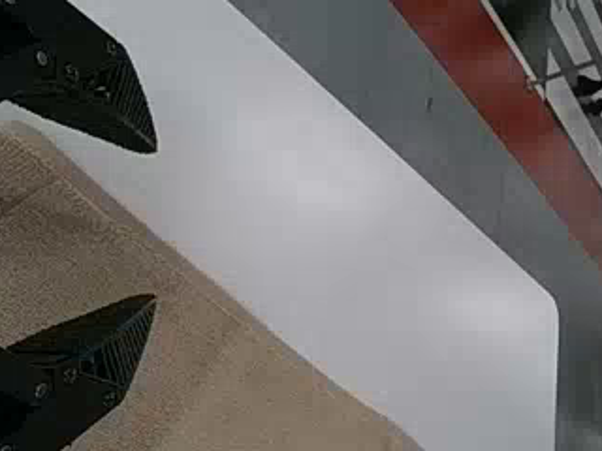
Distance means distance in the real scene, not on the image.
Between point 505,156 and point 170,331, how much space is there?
8.950 ft

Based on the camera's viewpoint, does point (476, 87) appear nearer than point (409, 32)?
No

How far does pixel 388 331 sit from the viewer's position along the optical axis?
14.97 inches

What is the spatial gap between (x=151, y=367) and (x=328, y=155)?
21.9cm

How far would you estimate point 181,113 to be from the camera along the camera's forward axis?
27.2 cm

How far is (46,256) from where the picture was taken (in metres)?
0.21

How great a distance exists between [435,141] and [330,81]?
733 mm

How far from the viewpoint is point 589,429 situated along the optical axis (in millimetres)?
2932

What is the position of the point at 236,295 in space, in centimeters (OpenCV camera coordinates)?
(-4.5, 4.9, 28.2)

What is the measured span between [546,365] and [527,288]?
123mm

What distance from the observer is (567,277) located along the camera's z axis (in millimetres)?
3008

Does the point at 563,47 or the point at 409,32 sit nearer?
the point at 409,32

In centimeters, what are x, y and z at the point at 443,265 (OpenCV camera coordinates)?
(15.9, 4.5, 45.4)

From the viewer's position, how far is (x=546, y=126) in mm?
3099

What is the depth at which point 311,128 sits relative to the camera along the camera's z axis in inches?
13.72

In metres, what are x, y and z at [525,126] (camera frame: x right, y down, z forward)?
(1.578, -0.695, 2.823)

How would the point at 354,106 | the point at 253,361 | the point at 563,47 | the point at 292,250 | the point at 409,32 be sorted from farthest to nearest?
1. the point at 563,47
2. the point at 409,32
3. the point at 354,106
4. the point at 292,250
5. the point at 253,361

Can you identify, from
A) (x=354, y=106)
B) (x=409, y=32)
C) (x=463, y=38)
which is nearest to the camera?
(x=354, y=106)

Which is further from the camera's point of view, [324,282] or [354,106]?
[354,106]

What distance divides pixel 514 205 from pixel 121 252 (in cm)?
273.4

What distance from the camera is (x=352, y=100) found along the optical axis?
1676 mm

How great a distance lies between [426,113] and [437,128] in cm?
10.9

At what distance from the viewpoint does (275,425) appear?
0.939ft
